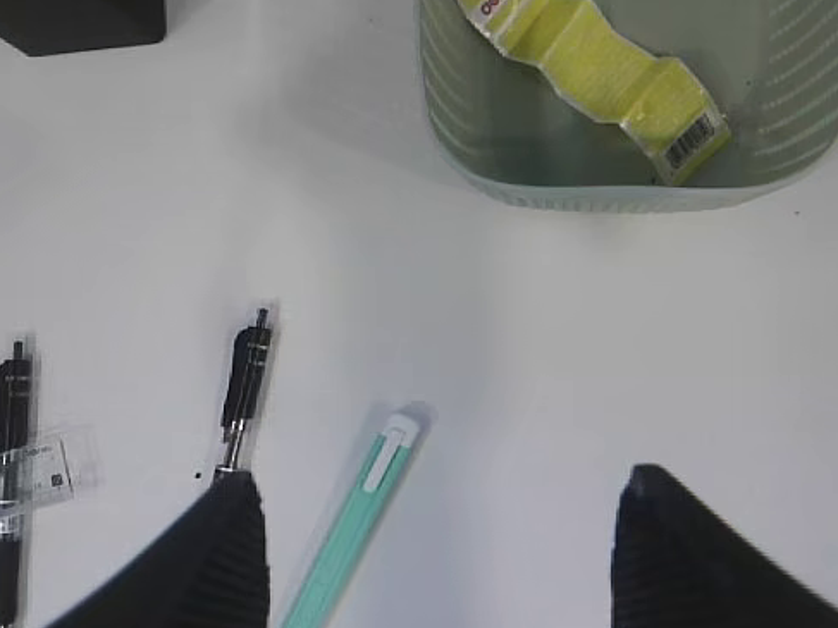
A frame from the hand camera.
What forward advance puts the fingertips level with the black pen at (16, 370) in cm? Leave out the unit.
26.3

The gripper needs to line up with the black pen at (16, 370); what side-to-side move does that take in cm?
19.3 to the left

